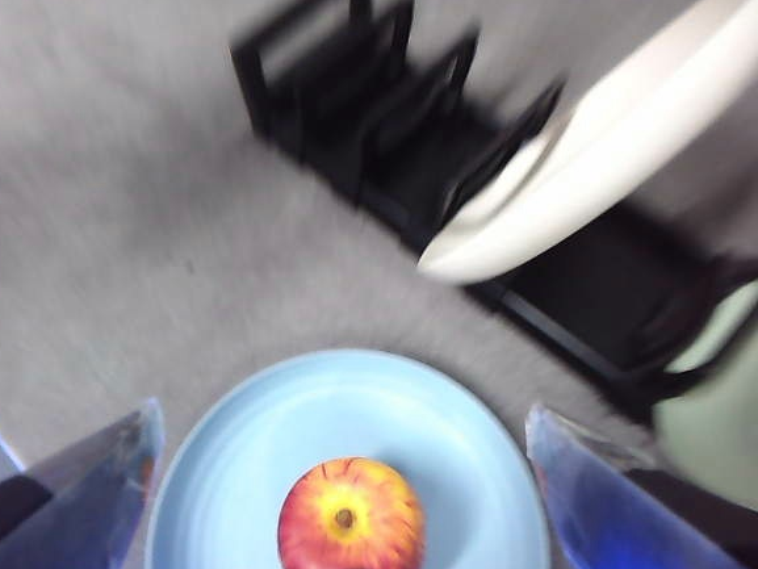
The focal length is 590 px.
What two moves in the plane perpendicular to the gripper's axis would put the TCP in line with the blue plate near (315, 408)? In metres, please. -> left 0.018 m, down 0.107 m
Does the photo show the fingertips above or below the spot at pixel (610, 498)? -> above
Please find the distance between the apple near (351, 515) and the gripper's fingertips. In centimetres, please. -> 14.7 cm
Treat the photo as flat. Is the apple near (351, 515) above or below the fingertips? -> below
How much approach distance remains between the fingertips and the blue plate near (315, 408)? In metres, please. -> 0.184 m
